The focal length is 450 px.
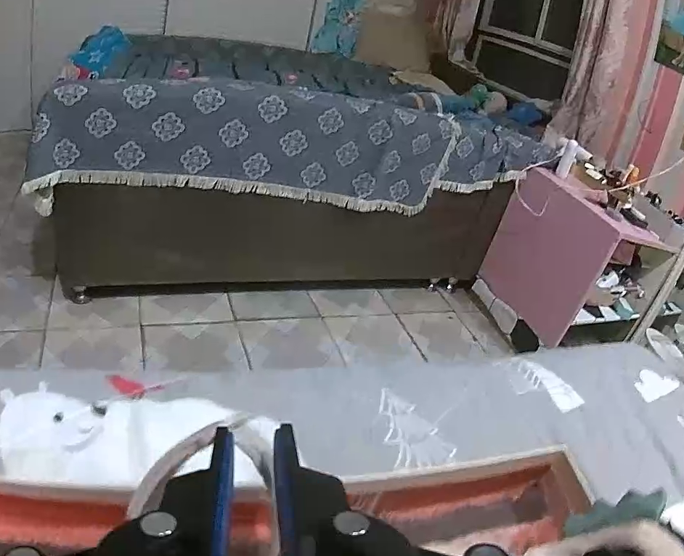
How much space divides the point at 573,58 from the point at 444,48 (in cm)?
126.8

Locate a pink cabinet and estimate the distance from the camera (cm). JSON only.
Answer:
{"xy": [553, 251], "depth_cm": 156.1}

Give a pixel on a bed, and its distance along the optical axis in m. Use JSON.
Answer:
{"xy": [248, 149], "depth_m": 1.204}

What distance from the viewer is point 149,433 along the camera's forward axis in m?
0.20

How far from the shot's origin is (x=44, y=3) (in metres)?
2.04

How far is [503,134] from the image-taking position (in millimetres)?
1580

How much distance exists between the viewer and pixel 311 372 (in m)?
0.27

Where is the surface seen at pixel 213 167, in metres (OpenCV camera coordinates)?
(-0.348, -0.314, 1.185)

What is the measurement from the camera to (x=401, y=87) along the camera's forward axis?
2727 millimetres

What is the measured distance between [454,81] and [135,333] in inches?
108.16

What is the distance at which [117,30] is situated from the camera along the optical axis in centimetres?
214.5

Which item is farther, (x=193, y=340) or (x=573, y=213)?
(x=573, y=213)

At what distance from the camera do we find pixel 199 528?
0.238 feet

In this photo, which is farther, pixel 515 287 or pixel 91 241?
pixel 515 287

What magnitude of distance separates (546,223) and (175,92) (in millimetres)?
1341

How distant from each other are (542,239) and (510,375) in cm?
146.0

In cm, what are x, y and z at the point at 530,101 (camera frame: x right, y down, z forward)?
(122.5, -110.8, 249.0)

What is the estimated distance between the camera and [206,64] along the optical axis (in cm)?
232.1

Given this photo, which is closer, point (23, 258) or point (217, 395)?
point (217, 395)

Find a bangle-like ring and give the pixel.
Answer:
(168, 469)
